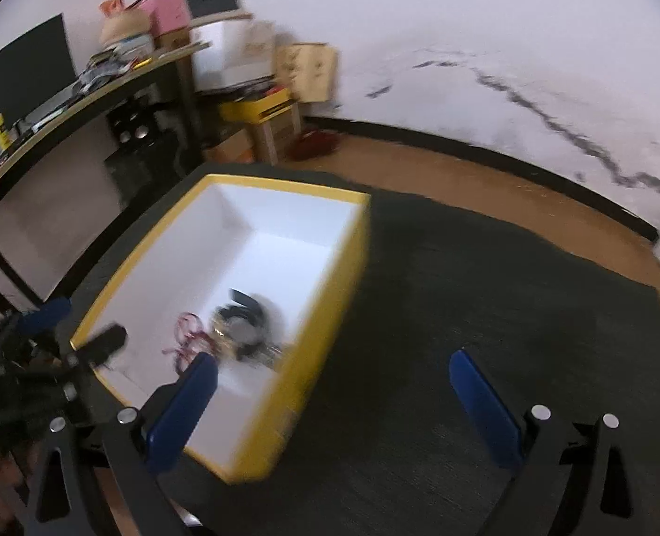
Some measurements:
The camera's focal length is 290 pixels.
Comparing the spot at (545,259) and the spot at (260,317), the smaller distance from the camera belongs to the spot at (260,317).
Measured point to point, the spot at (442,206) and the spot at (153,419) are 0.50 meters apart.
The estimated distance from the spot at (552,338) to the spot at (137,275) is 0.54 meters.
